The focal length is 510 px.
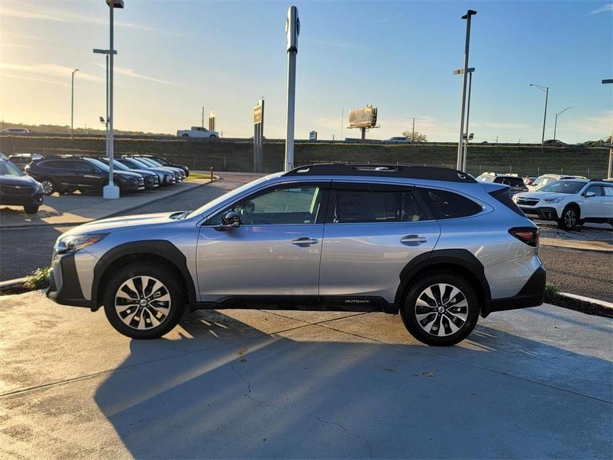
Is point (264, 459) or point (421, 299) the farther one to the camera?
point (421, 299)

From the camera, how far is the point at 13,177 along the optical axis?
1467 cm

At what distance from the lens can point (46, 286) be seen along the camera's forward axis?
21.8 ft

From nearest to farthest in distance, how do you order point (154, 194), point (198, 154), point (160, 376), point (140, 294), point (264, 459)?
point (264, 459)
point (160, 376)
point (140, 294)
point (154, 194)
point (198, 154)

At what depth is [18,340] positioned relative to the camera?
16.1 ft

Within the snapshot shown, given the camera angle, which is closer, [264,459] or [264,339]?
[264,459]

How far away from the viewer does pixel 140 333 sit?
4.96 meters

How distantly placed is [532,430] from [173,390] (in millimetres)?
2630

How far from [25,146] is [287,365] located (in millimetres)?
75145

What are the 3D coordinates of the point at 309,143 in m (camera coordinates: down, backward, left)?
(-12.03, -70.69, -0.46)

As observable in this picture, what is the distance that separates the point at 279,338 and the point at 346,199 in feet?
5.11

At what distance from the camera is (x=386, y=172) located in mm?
5266

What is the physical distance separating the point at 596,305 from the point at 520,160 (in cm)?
6301

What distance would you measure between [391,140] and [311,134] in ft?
39.7

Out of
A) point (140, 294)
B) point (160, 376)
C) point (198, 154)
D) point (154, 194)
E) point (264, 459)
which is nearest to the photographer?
point (264, 459)

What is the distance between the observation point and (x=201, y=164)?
209ft

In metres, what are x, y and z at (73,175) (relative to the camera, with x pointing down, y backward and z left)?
(-2.28, -21.47, 9.86)

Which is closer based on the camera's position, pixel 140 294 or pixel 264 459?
pixel 264 459

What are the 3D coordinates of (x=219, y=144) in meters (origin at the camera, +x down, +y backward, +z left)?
(-11.49, -68.00, 11.62)

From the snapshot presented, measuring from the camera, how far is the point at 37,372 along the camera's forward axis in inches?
165

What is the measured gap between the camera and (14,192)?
14438mm

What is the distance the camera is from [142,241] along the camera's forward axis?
487cm

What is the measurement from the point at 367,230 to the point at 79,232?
284 centimetres
